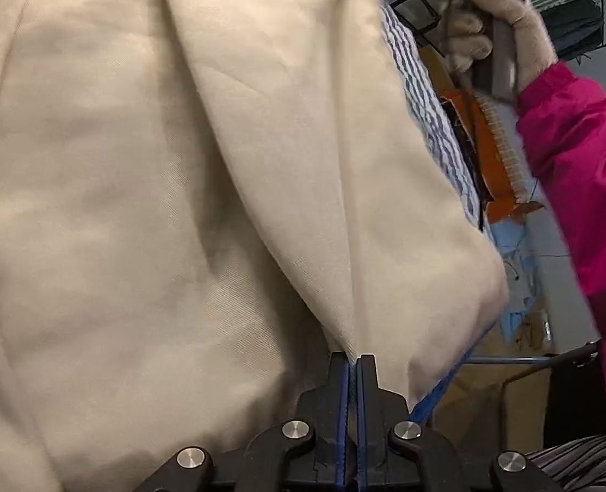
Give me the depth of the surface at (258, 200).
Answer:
It's roughly 0.169 m from the lens.
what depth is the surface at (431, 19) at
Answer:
Its depth is about 1.797 m.
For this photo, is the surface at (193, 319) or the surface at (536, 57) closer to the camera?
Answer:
The surface at (193, 319) is nearer the lens.
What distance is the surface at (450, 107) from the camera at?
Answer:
Around 1.674 m.
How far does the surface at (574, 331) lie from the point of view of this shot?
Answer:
It's 2.187 m away.
